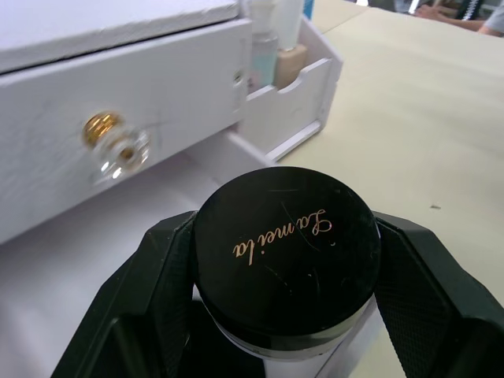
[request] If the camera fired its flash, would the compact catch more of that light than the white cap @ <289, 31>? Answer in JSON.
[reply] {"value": "yes"}
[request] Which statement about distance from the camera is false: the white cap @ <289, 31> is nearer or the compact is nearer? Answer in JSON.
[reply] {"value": "the white cap is nearer"}
